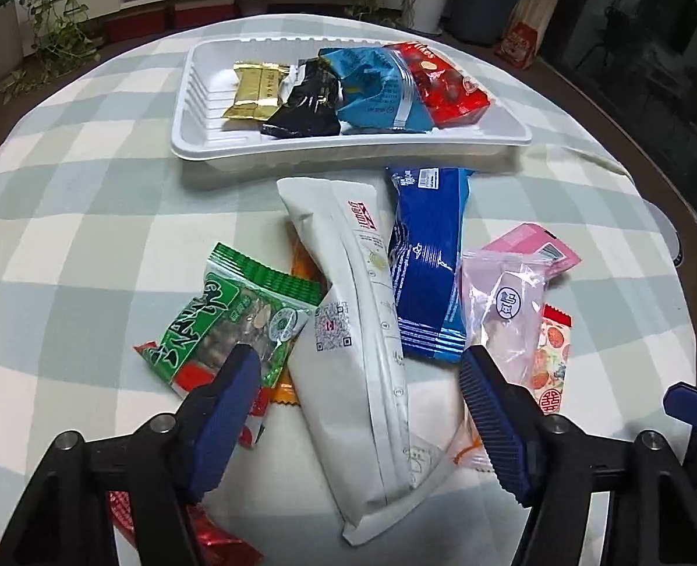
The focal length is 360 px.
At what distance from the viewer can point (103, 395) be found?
0.433ft

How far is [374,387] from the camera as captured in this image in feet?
0.344

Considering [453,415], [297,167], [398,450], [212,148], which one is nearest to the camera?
[398,450]

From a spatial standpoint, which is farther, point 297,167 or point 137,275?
point 297,167

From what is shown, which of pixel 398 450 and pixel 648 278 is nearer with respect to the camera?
pixel 398 450

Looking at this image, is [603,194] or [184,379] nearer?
[184,379]

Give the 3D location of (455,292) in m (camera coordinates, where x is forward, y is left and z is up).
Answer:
(0.163, -0.050, -0.005)

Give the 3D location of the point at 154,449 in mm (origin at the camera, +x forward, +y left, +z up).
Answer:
(65, 43, -37)

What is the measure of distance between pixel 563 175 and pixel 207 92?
337 mm

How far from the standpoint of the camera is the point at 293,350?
0.144 metres

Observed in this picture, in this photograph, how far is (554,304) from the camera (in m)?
0.201

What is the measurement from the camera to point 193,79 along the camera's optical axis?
0.236 metres

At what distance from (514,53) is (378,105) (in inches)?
83.85

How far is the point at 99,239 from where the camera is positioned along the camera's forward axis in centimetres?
17.4

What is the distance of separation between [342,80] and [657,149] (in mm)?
2353

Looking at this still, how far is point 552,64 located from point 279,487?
287.2cm

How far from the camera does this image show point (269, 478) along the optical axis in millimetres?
130

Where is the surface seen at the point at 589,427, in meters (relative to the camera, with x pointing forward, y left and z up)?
(0.157, -0.134, -0.084)

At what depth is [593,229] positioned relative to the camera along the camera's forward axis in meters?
0.252

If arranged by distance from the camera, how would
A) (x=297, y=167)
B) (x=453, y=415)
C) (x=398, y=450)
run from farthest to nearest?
(x=297, y=167), (x=453, y=415), (x=398, y=450)

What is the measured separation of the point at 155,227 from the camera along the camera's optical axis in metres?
0.186

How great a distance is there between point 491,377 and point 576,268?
18.1 cm

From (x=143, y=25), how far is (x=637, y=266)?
2.166m
